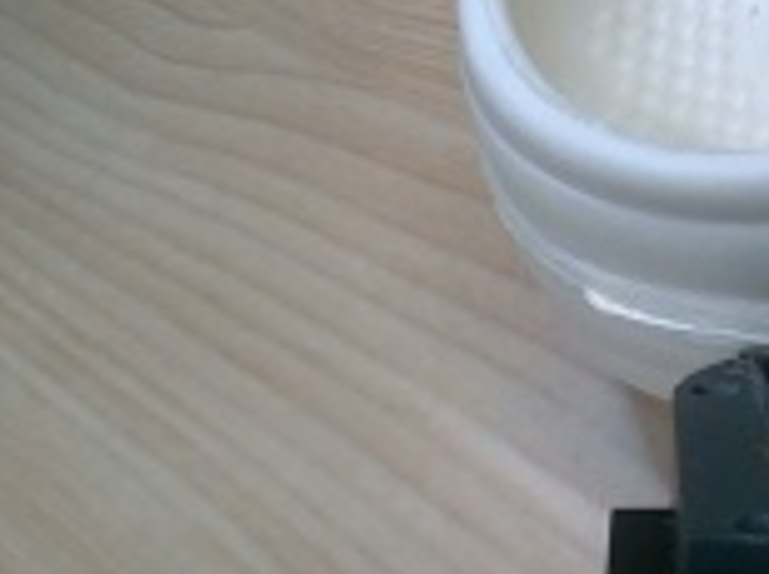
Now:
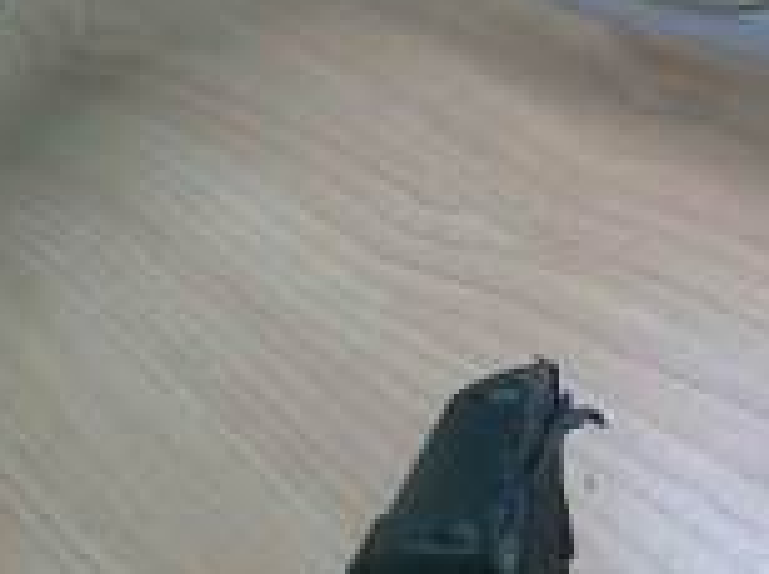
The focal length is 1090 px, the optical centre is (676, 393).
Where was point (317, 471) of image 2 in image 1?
[84, 363]
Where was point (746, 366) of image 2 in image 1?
hidden
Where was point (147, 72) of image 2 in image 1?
out of view
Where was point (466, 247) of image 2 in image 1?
[242, 71]
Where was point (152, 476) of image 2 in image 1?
out of view
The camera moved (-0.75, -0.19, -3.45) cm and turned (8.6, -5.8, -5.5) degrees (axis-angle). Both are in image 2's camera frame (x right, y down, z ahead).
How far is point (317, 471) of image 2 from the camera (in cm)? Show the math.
Same point in image 1: (84, 363)
Lens distortion: small
Without the rotation = (84, 363) rotated by (-8.6, 5.8, 5.5) degrees = (216, 475)
Shift in x = 216 - 317 = -101 px
Pixels from centre = 216 - 676 = -460 px
Depth = (focal length × move right - pixels from centre × move ahead) / shift = (1090 × (-0.75) - (-460) × (-3.45)) / (-101) = (-817.5 - 1587) / (-101) = -2404.5 / (-101) = 23.8 cm
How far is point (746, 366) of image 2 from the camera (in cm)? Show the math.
Same point in image 1: hidden, so can't triangulate
Depth by eye ≈ 21.6 cm
